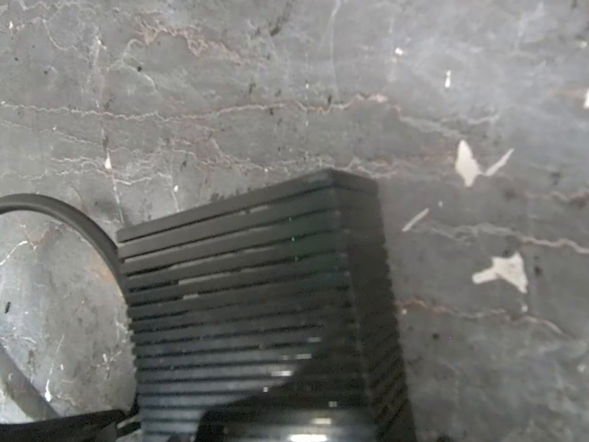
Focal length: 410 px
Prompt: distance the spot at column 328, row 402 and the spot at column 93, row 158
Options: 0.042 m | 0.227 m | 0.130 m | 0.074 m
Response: 0.130 m

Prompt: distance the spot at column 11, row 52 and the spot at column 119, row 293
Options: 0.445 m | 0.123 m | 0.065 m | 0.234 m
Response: 0.123 m

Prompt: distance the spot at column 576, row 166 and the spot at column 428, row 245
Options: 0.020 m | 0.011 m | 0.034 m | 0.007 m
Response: 0.034 m

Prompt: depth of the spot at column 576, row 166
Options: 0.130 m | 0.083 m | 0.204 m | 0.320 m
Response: 0.083 m

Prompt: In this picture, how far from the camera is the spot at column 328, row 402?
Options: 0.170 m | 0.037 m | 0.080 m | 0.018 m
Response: 0.080 m

